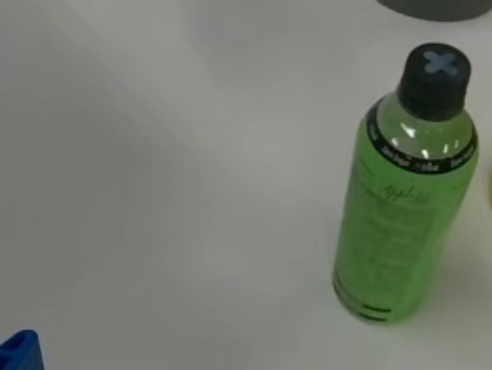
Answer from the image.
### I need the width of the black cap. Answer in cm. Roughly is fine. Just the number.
3

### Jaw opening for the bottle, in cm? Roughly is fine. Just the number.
6

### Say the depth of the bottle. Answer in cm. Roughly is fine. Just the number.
32

